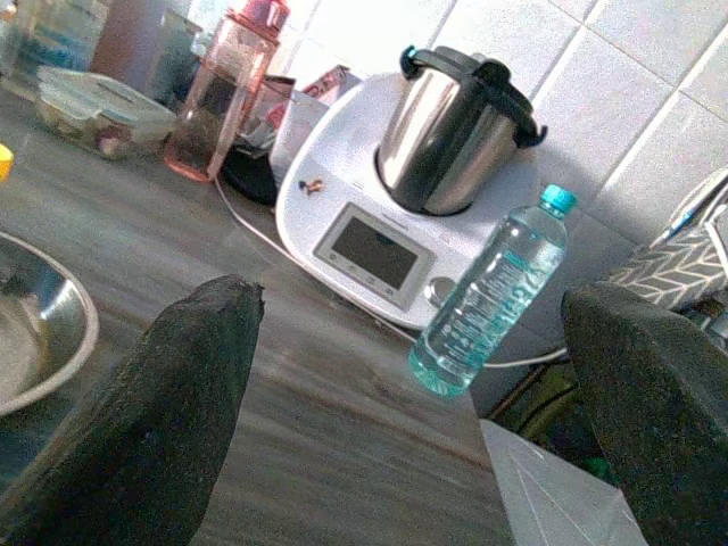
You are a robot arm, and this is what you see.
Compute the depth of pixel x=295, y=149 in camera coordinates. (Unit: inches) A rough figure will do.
27 in

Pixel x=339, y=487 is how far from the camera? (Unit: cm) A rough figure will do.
27 cm

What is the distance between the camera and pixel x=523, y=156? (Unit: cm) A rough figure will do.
62 cm

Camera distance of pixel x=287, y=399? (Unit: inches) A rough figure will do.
12 in

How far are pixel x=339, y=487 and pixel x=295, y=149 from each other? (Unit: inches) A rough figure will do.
20 in

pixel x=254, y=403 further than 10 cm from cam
yes

